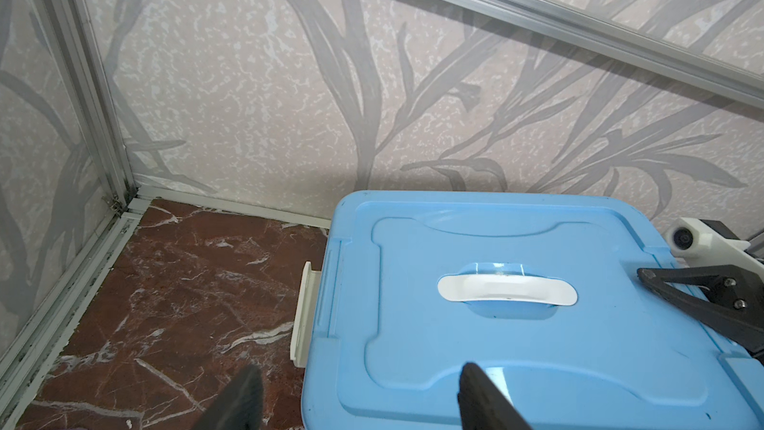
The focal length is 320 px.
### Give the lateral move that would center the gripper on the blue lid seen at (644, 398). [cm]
21.4cm right.

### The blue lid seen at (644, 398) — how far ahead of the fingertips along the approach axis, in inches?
3.5in.

